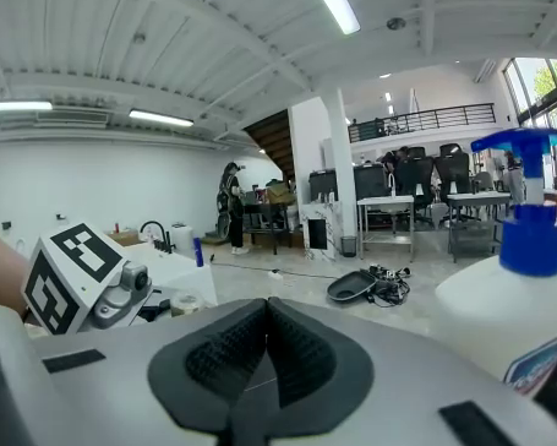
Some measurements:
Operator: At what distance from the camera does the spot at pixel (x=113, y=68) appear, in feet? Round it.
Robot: approx. 5 ft
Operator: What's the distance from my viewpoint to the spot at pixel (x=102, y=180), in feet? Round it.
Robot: approx. 10 ft
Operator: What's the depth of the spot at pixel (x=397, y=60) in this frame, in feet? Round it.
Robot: approx. 7 ft
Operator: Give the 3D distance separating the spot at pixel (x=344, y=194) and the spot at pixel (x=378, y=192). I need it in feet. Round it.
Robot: approx. 2 ft
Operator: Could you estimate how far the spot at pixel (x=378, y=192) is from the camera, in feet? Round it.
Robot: approx. 9 ft
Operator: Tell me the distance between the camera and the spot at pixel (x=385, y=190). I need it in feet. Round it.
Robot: approx. 9 ft
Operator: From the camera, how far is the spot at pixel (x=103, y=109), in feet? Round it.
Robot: approx. 7 ft
